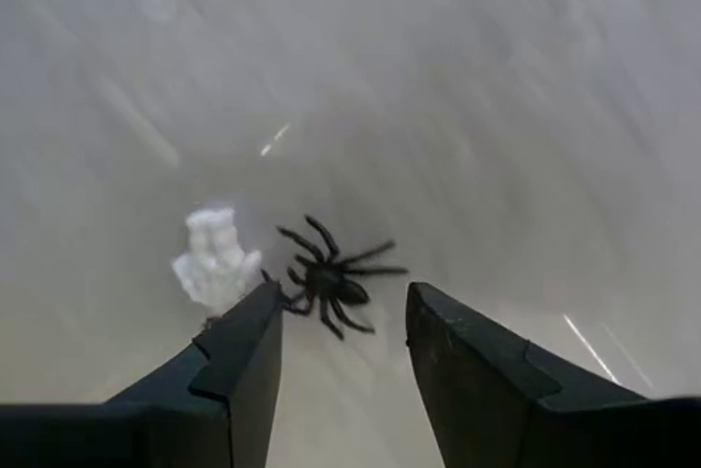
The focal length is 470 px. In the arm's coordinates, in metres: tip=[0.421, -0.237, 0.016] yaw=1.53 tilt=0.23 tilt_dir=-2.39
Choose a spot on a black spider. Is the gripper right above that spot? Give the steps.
Black spider: at (336, 279)
Going straight down, the gripper lands at: (356, 302)
Error right in the image ≈ -0.005 m
Error up in the image ≈ 0.006 m
Image right, in the arm's axes = (cos(yaw), sin(yaw)) = (cos(1.53), sin(1.53)) = (0.041, 0.999)
Image up, in the arm's axes = (-sin(yaw), cos(yaw)) = (-0.999, 0.041)
Move = error right × image right + error up × image up = -0.005 × (0.041, 0.999) + 0.006 × (-0.999, 0.041) = (-0.006, -0.005) m
Goal = tip + move = (0.421, -0.237) + (-0.006, -0.005) = (0.415, -0.242) m
Length of the move = √((-0.006)² + (-0.005)²) = 0.008 m
Lined up (within 0.02 m)? 0.008 < 0.02, so yes
